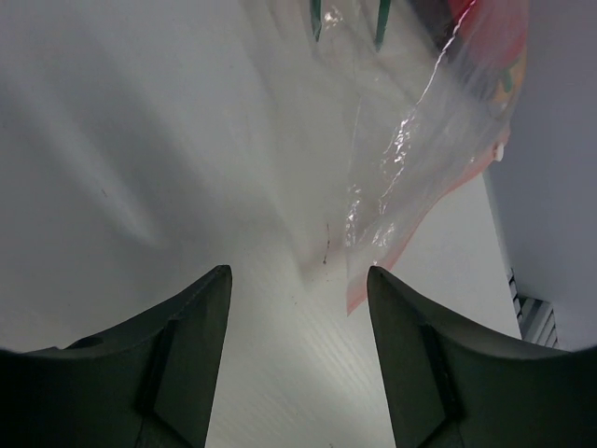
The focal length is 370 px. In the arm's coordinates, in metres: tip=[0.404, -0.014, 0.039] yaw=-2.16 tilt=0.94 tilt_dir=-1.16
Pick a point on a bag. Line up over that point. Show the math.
Bag: at (410, 140)
Going straight down, the gripper lands at: (257, 262)
Error right in the picture ≈ 0.116 m
Error up in the picture ≈ 0.064 m
Picture right, in the arm's axes = (cos(yaw), sin(yaw)) = (cos(-2.16), sin(-2.16)) = (-0.556, -0.831)
Picture up, in the arm's axes = (-sin(yaw), cos(yaw)) = (0.831, -0.556)
Move = error right × picture right + error up × picture up = 0.116 × (-0.556, -0.831) + 0.064 × (0.831, -0.556) = (-0.011, -0.132) m
New position = tip + move = (0.404, -0.014) + (-0.011, -0.132) = (0.393, -0.146) m
Distance to move = √((-0.011)² + (-0.132)²) = 0.132 m
Lined up already (within 0.02 m)? 0.132 ≥ 0.02, so no
